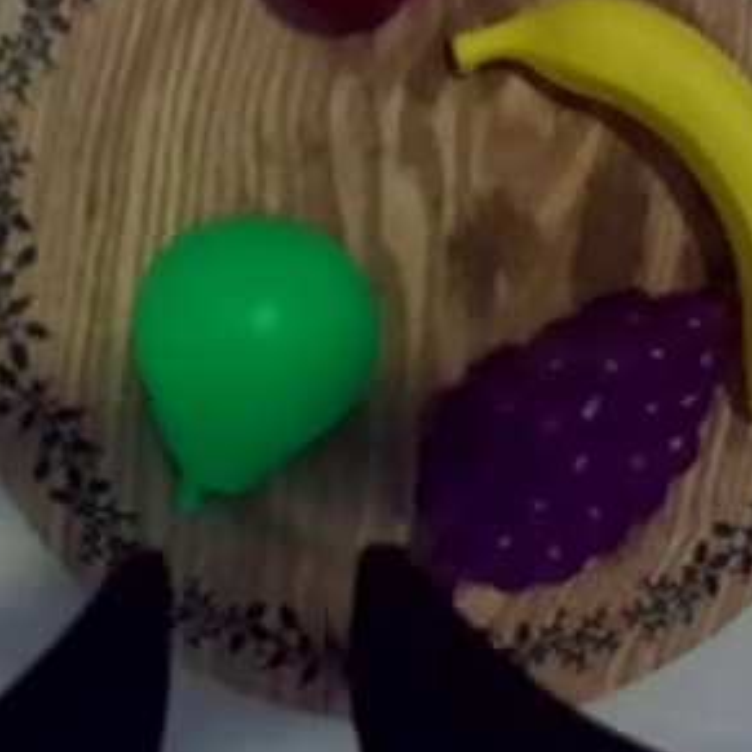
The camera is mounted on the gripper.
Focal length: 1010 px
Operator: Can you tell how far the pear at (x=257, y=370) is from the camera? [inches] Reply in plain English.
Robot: From where the picture was taken, the pear at (x=257, y=370) is about 10.5 inches away.
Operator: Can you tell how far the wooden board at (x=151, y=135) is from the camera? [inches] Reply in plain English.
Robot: From where the picture was taken, the wooden board at (x=151, y=135) is about 12.5 inches away.
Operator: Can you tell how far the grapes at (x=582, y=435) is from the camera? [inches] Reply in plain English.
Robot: From where the picture was taken, the grapes at (x=582, y=435) is about 10.6 inches away.
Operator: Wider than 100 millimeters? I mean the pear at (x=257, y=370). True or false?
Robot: False
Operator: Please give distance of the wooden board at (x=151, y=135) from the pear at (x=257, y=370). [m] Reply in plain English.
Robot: The wooden board at (x=151, y=135) and the pear at (x=257, y=370) sit about 0.099 meters from each other.
